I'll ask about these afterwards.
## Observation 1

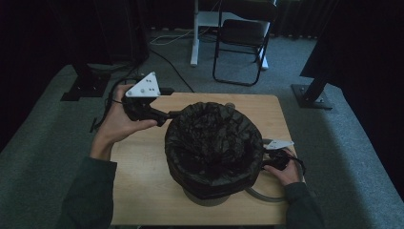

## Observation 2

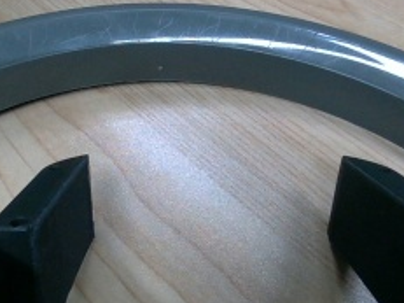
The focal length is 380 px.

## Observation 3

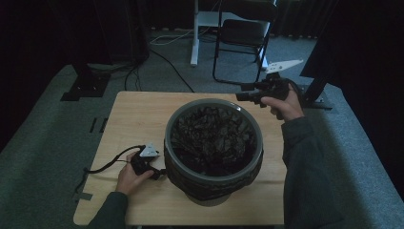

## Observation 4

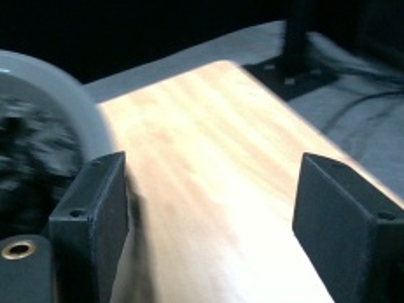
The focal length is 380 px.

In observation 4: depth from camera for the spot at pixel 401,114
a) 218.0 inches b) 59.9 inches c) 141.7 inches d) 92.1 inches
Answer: b)
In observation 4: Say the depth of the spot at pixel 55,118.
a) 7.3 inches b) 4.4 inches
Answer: a)
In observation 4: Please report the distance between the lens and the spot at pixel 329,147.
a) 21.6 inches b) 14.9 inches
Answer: a)
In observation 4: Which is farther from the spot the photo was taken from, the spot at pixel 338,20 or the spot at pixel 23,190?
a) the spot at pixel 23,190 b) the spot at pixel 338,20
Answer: b)
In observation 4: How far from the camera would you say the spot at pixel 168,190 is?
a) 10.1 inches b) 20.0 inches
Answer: b)
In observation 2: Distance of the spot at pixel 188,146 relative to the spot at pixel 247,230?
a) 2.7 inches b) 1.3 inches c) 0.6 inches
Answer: b)
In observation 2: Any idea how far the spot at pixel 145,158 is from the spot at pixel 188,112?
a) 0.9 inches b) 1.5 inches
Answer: a)
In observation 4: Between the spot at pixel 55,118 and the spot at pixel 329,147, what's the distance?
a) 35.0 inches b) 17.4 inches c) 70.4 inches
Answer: b)
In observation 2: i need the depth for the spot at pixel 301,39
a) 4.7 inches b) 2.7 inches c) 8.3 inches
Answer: a)
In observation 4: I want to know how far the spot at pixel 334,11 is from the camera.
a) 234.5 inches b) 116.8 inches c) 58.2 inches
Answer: c)
